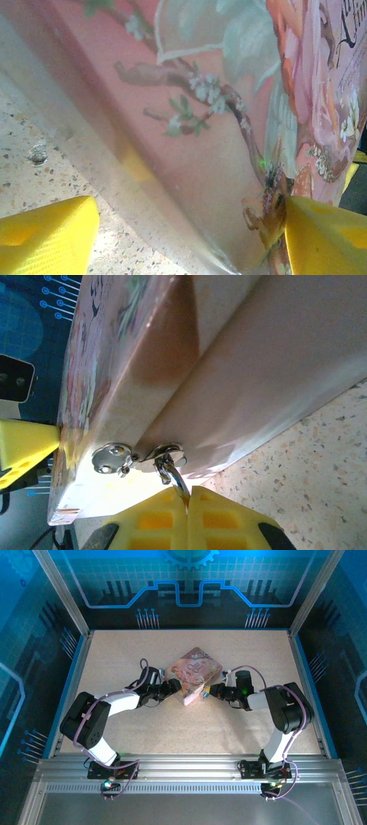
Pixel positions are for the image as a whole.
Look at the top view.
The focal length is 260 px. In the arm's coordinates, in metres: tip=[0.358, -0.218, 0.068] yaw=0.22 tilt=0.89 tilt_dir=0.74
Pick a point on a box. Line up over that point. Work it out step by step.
Box: pixel (224, 89)
Going straight down, the gripper lands at: (187, 210)
Gap right in the image ≈ -0.014 m (measured in the arm's xy plane; from this camera angle, the point appears right of the landing spot)
Gap up in the image ≈ 0.043 m
Image right, in the arm's axes = (cos(yaw), sin(yaw)) = (cos(0.22), sin(0.22)) = (0.976, 0.218)
Image up, in the arm's axes = (-sin(yaw), cos(yaw)) = (-0.218, 0.976)
Move = gap right · image right + gap up · image up = -0.014 · (0.976, 0.218) + 0.043 · (-0.218, 0.976) = (-0.023, 0.039) m
Goal = tip + move = (0.358, -0.218) + (-0.023, 0.039) = (0.335, -0.179) m
Distance to move = √((-0.023)² + 0.039²) = 0.045 m
Lined up already (within 0.02 m)? 0.045 ≥ 0.02, so no
